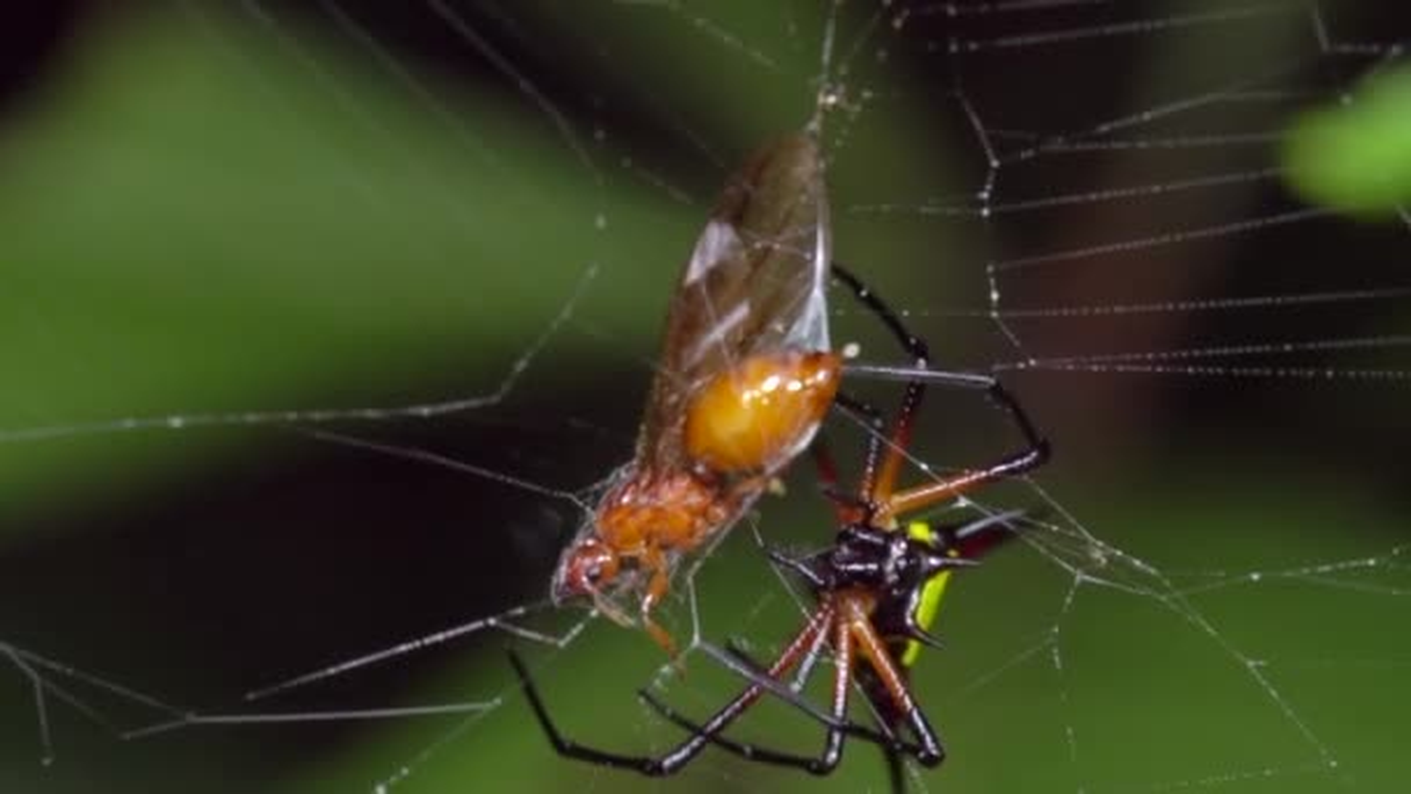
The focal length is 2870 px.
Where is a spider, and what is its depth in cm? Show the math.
Position in the image: (855, 590)
Endpoints: (674, 771), (999, 386)
Size in pixels = sqrt((999 - 674)**2 + (771 - 386)**2) = 504 px
Physical size ~ 1.4 cm
Distance from the camera = focal length * physical size / size in pixels = 2870 * 1.4 / 504 = 8.0 cm
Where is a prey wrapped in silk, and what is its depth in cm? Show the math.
Position in the image: (720, 388)
Endpoints: (618, 621), (818, 147)
Size in pixels = sqrt((818 - 618)**2 + (621 - 147)**2) = 514 px
Physical size ~ 1.3 cm
Distance from the camera = focal length * physical size / size in pixels = 2870 * 1.3 / 514 = 7.3 cm
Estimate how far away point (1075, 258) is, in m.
0.089
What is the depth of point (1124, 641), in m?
0.077
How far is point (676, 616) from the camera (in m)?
0.079
